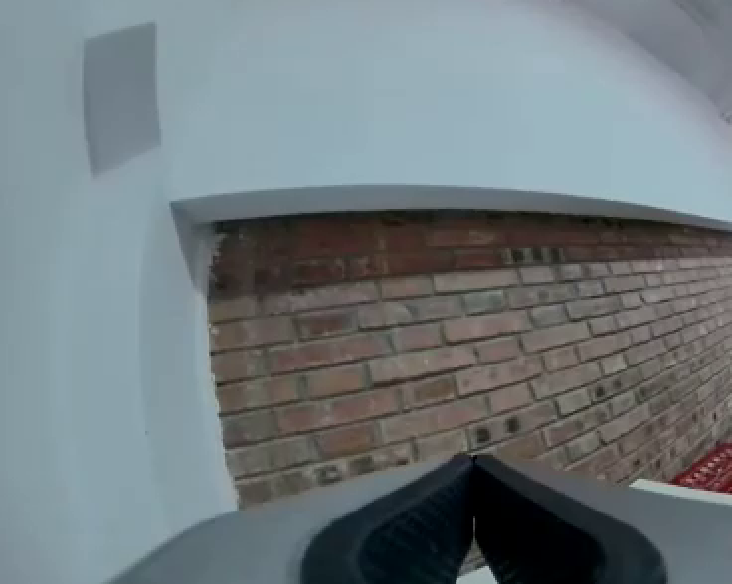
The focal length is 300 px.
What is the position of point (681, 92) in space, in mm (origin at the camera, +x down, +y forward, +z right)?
(-1642, 1206, 2185)

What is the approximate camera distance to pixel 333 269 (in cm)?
68.7

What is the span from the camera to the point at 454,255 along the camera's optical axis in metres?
0.719

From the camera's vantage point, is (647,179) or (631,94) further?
(631,94)

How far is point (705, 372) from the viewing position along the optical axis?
0.642 metres

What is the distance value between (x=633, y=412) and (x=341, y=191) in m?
0.974

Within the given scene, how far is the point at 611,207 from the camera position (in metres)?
0.693

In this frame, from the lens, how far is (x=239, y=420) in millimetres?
575

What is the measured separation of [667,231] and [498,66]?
998 millimetres

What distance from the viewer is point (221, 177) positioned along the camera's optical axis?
0.563 m

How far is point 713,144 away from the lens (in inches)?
40.95

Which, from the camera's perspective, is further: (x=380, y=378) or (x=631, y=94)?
(x=631, y=94)

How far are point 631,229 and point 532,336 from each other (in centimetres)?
69.5

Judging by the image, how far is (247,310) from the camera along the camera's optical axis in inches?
25.43

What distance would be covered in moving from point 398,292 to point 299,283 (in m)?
0.216

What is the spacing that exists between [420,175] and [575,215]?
0.601 meters

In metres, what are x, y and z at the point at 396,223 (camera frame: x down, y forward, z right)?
(-0.169, 0.735, 0.071)

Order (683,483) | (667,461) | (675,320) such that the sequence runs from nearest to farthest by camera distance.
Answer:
1. (683,483)
2. (667,461)
3. (675,320)

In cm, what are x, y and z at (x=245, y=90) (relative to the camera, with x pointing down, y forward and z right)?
(-44.4, 63.4, -29.4)

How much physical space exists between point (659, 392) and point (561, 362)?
0.436 metres

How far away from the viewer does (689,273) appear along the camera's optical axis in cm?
79.3

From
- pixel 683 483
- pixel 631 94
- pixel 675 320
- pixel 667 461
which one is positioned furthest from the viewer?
pixel 631 94

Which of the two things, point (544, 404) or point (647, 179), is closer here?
point (544, 404)
